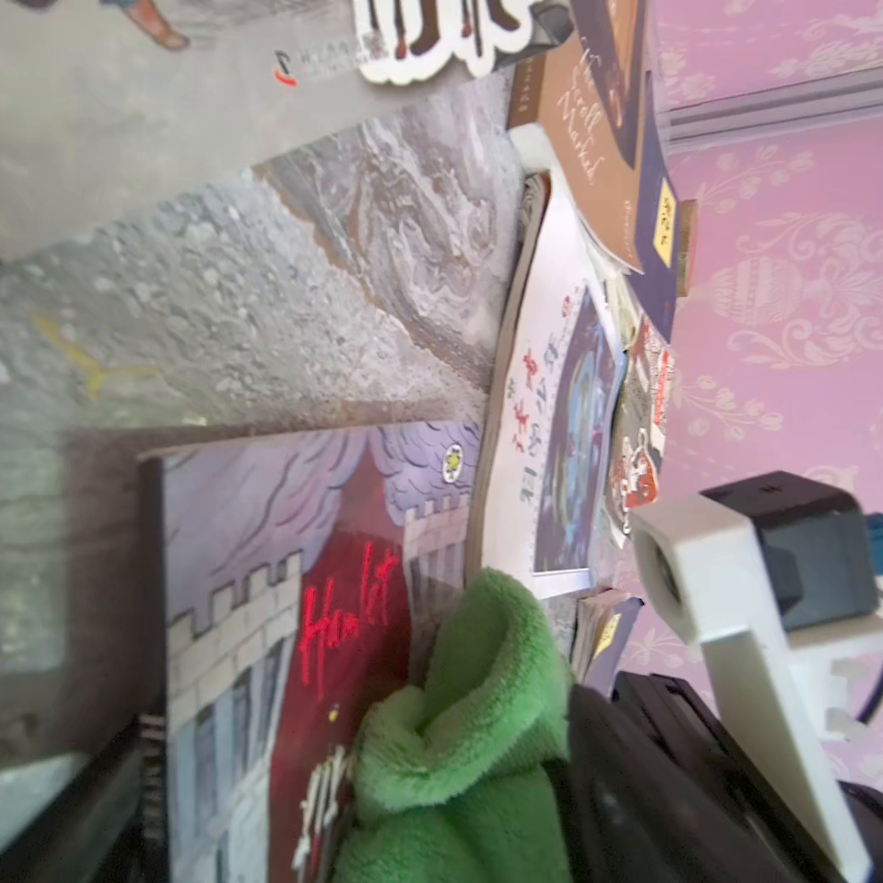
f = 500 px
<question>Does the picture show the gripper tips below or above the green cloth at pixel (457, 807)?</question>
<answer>above</answer>
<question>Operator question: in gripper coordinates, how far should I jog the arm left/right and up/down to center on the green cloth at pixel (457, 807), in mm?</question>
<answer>right: 23mm and down: 64mm</answer>
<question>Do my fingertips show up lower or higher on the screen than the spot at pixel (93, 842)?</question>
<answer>higher</answer>
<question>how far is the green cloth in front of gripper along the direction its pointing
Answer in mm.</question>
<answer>18mm</answer>
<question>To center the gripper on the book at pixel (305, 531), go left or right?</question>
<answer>left</answer>
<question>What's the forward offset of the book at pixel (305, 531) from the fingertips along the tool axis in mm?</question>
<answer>33mm</answer>
